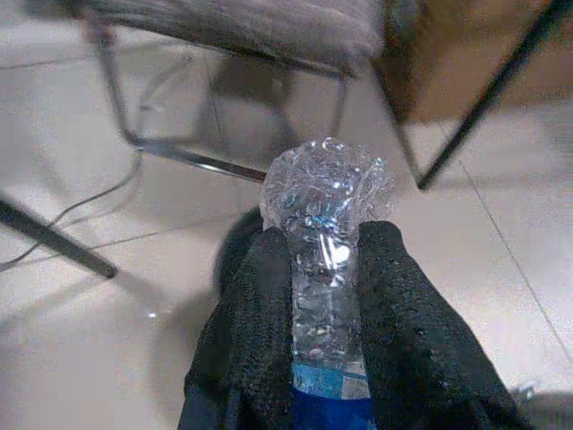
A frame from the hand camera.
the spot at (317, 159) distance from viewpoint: 0.116m.
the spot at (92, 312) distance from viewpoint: 0.676m.
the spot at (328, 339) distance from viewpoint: 0.093m.
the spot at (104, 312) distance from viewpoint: 0.677m.
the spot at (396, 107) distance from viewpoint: 0.897m.
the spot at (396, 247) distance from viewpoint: 0.087m.
